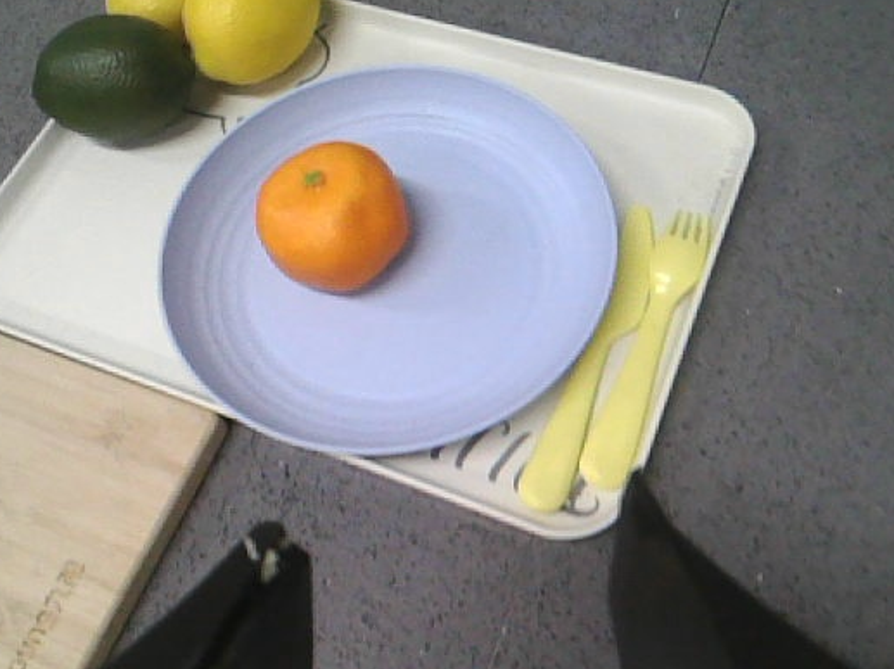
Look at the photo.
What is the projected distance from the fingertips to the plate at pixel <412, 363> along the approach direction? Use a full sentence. The forward offset of the plate at pixel <412, 363> from the gripper's fingertips along the approach axis is 29.7 centimeters.
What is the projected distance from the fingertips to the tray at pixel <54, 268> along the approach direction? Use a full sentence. The forward offset of the tray at pixel <54, 268> from the gripper's fingertips along the approach axis is 35.4 centimeters.
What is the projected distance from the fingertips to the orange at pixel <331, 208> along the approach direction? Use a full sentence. The forward offset of the orange at pixel <331, 208> from the gripper's fingertips along the approach axis is 29.1 centimeters.
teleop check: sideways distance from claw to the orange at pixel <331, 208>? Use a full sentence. The side-to-side move that centers the gripper on the orange at pixel <331, 208> is 5.5 centimeters to the left.
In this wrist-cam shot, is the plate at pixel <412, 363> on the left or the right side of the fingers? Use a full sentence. Compared with the jaws, the plate at pixel <412, 363> is off to the left.
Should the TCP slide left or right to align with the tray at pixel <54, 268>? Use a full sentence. Relative to the end effector, the tray at pixel <54, 268> falls on the left.
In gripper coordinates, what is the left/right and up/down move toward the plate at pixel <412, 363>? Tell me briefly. Go 1.9 centimeters to the left and 8.7 centimeters down.
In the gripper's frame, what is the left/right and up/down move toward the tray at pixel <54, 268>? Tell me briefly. Go 21.6 centimeters to the left and 5.5 centimeters down.
